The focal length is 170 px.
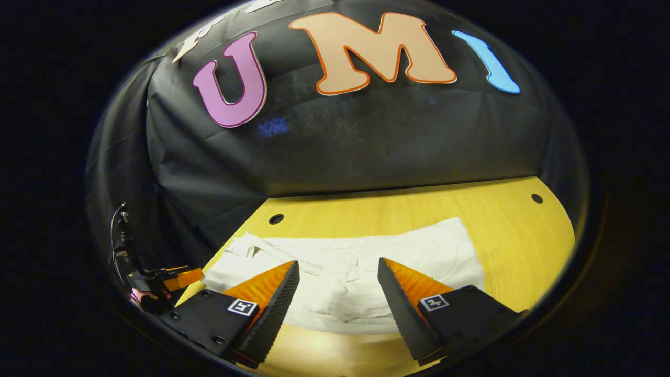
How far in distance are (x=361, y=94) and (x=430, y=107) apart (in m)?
0.165

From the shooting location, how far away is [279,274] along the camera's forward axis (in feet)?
0.392

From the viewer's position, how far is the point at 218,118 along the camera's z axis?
12.58 inches

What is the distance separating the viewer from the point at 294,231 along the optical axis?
45.2cm

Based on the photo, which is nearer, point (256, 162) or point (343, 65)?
point (343, 65)

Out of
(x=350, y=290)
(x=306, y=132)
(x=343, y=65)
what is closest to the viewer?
(x=350, y=290)

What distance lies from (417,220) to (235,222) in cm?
63.3

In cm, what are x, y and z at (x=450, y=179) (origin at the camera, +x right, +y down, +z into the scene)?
(32.7, -4.4, 39.7)

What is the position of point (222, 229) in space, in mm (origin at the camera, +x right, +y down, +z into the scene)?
(-462, 167, 562)

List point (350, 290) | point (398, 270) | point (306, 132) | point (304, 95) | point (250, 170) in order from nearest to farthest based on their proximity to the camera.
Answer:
point (398, 270)
point (350, 290)
point (304, 95)
point (306, 132)
point (250, 170)

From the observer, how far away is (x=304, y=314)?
7.59 inches

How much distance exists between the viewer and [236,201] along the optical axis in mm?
527

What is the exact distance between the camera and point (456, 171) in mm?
375

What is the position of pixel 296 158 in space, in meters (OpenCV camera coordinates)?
(-0.104, -0.106, 0.436)

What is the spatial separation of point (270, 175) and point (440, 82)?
546 mm

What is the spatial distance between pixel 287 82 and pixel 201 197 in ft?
1.694

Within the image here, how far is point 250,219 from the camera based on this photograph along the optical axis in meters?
0.554

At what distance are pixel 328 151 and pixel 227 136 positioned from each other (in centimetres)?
28.2

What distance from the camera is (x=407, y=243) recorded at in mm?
273

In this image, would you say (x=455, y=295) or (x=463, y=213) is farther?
(x=463, y=213)

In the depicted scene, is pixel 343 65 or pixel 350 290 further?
pixel 343 65

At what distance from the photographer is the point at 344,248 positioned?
1.091 ft

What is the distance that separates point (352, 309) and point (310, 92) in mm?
470
